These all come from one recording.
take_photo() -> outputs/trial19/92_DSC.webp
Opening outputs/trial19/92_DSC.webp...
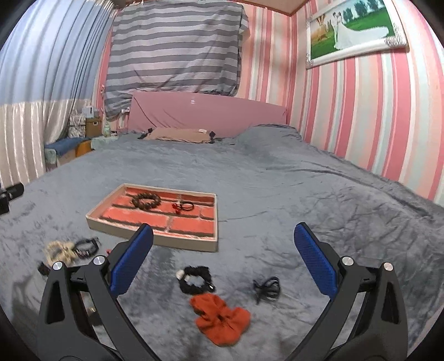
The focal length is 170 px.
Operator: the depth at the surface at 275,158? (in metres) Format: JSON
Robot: {"value_m": 0.98}
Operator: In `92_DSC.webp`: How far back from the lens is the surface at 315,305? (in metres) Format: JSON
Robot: {"value_m": 0.22}
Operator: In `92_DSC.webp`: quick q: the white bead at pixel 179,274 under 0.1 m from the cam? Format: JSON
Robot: {"value": false}
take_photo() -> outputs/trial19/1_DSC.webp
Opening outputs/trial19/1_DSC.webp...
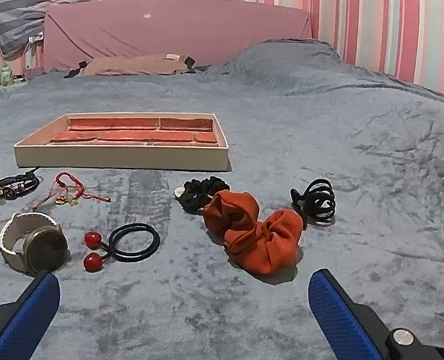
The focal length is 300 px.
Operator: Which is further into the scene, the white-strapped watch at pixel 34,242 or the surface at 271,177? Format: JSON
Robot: {"value": "surface at 271,177"}
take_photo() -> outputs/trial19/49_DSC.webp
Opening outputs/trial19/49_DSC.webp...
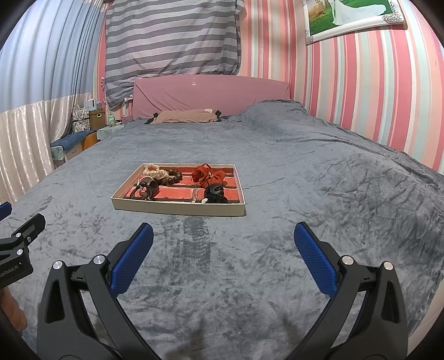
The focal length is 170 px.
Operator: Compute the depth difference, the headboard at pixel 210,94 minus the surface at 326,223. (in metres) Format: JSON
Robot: {"value_m": 1.54}
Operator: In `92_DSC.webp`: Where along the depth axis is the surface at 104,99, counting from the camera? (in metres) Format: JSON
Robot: {"value_m": 1.77}
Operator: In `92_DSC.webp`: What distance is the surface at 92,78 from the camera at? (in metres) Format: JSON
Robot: {"value_m": 1.64}
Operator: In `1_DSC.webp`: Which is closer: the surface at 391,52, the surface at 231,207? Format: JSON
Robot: {"value": "surface at 231,207"}
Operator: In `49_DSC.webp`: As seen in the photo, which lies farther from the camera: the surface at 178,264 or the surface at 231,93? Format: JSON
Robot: {"value": "surface at 231,93"}
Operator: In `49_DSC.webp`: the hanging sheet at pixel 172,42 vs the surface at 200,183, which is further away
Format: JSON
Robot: {"value": "hanging sheet at pixel 172,42"}
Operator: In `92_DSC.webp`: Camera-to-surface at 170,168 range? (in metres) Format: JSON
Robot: {"value_m": 0.84}
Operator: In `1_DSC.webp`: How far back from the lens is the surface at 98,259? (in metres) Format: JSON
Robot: {"value_m": 0.23}
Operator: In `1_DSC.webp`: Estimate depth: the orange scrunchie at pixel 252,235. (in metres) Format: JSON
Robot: {"value_m": 0.25}
